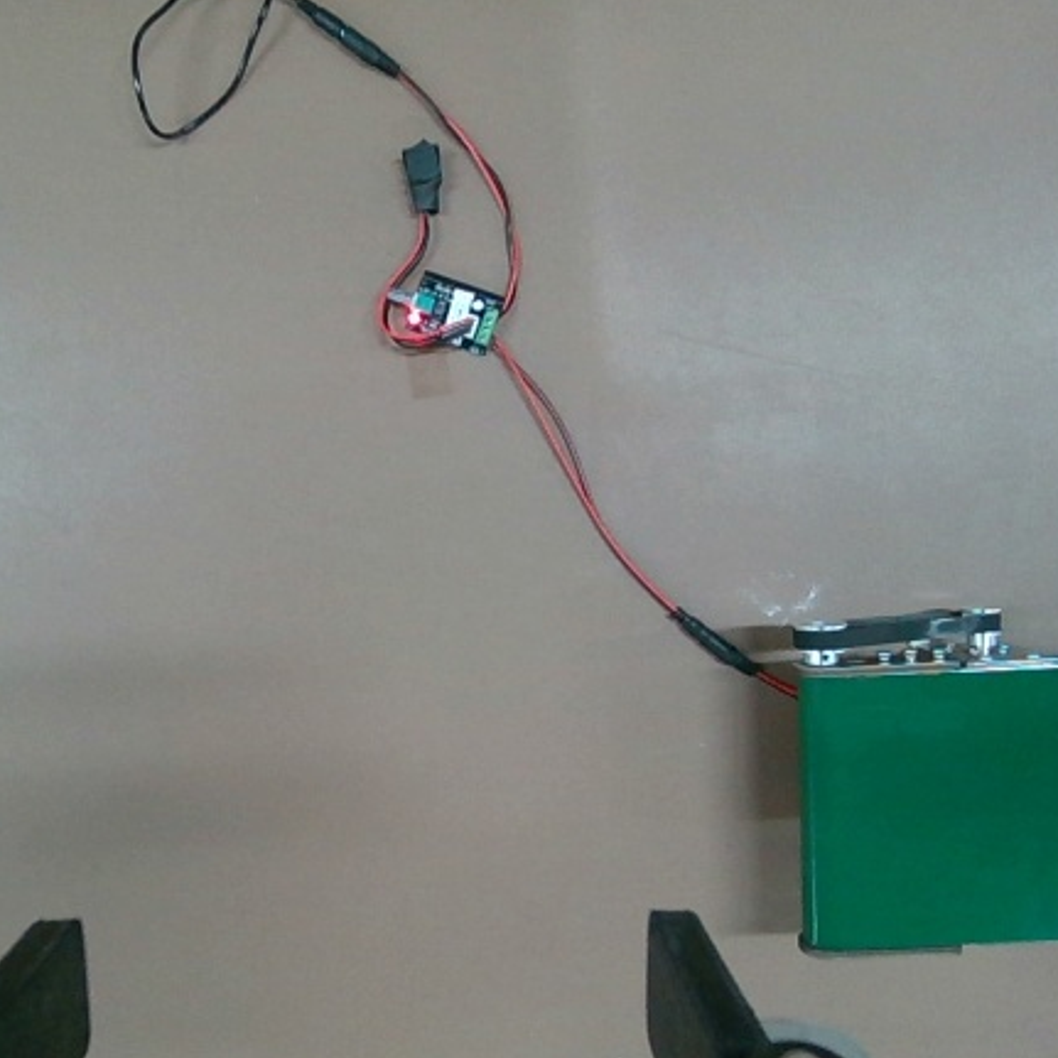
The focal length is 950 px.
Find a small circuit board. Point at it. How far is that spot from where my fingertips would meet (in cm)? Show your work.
Where the fingertips would meet: at (372, 937), depth ≈ 16.4 cm
Small circuit board: at (450, 303), depth ≈ 54.1 cm
Forward = object depth − fingertip depth = 54.1 − 16.4 = 37.7 cm
Right of the fingertips ≈ 2.1 cm
Down from the fingertips ≈ -21.8 cm
Straight-line distance = √(forward² + right² + down²) = √(37.7² + 2.1² + (-21.8)²) = 43.6 cm
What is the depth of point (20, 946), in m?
0.14
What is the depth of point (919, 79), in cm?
53.2
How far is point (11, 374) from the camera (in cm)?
56.1
